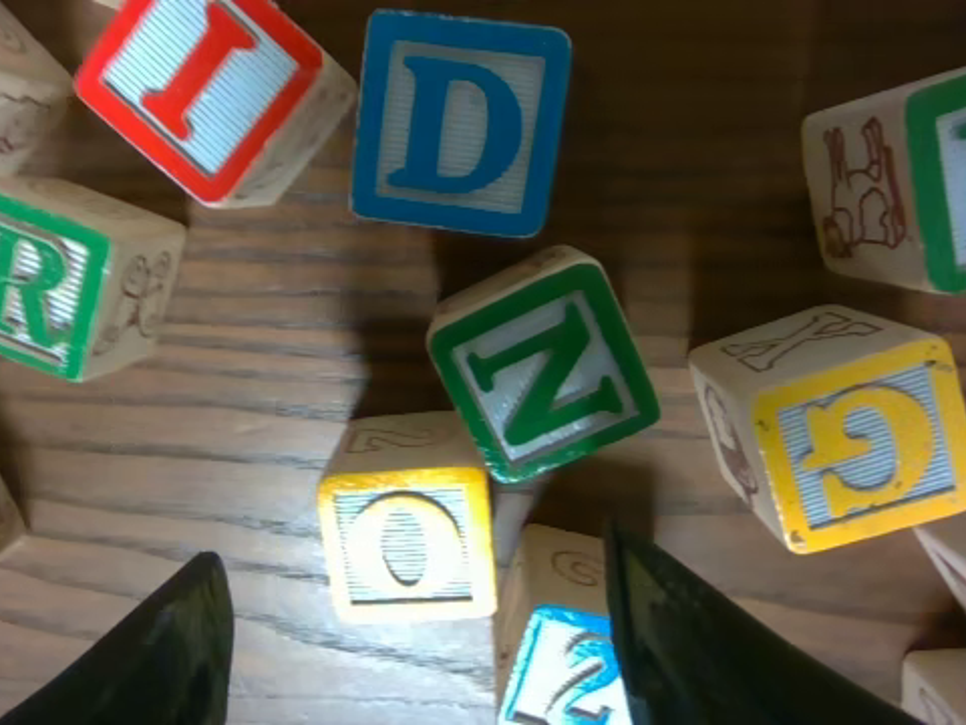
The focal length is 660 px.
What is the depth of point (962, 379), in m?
0.127
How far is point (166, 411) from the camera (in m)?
0.146
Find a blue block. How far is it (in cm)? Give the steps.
Pixel: (465, 81)
Endpoints: (360, 112), (560, 136)
Apparent span = sqrt((560 - 360)^2 + (136 - 112)^2) = 201 px
Actual span ≈ 3.0 cm
Distance = focal length * actual span / apparent span = 660 * 3.0 / 201 = 9.9 cm
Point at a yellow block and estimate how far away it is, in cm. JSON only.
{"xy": [872, 512], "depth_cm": 10.4}
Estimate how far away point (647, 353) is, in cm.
13.2
